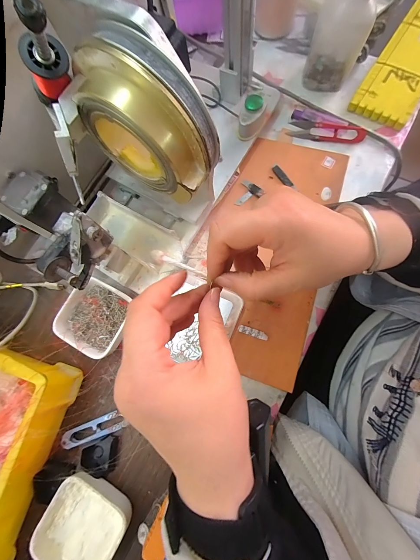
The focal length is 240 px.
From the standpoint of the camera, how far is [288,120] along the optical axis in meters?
0.352

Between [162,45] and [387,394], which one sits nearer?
[162,45]

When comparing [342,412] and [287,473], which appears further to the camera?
[342,412]

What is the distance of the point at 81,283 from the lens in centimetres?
22.7

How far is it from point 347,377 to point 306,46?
1.634 feet

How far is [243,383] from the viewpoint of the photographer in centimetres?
28.2

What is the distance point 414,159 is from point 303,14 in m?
1.558

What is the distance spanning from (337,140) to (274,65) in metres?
0.166

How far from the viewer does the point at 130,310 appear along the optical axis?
0.458 feet

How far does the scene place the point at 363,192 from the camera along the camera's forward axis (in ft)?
1.070

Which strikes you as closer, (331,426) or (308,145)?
(331,426)

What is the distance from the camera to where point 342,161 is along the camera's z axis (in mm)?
337

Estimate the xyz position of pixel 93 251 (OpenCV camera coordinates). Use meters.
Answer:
(-0.103, -0.025, 0.214)

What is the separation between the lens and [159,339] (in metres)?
0.136

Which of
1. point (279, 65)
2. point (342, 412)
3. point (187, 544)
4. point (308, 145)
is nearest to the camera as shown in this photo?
point (187, 544)

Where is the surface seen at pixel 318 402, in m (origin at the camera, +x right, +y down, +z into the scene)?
(0.148, 0.168, 0.330)

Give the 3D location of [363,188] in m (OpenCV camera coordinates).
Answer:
(0.206, -0.123, 0.327)

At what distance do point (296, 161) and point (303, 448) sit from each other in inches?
14.02

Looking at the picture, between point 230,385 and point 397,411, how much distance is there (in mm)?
153

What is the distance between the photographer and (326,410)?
31.8cm

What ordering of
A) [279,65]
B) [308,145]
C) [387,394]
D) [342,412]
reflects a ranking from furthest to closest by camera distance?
[279,65] → [308,145] → [342,412] → [387,394]

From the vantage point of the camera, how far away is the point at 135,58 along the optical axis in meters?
0.142

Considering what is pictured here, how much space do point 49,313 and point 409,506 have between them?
0.398m
